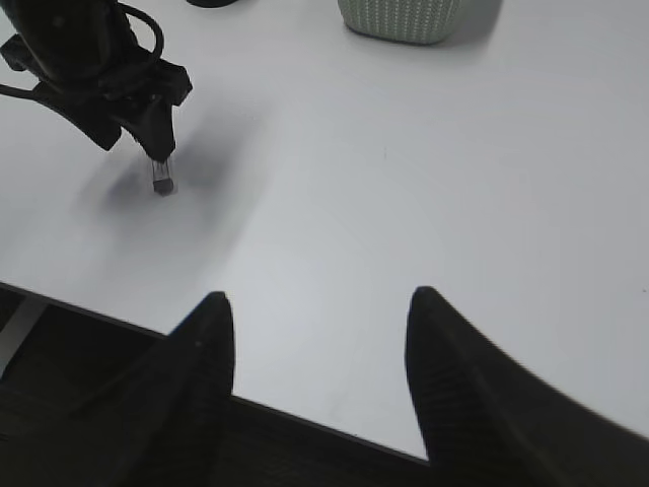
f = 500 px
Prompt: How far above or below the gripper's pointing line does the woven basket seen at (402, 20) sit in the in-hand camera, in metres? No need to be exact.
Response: Up: 0.05 meters

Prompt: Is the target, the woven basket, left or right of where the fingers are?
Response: Right

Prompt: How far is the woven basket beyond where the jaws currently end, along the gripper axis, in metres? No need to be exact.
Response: Approx. 0.43 meters

